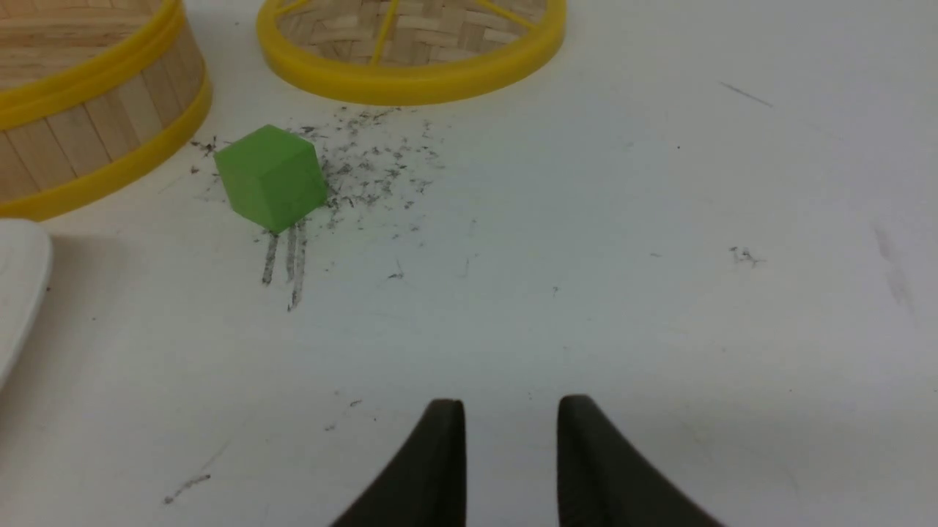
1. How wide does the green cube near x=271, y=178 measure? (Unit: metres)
0.051 metres
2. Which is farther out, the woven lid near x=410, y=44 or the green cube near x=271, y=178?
The woven lid
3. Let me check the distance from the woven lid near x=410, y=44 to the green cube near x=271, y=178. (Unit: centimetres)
16.3 centimetres
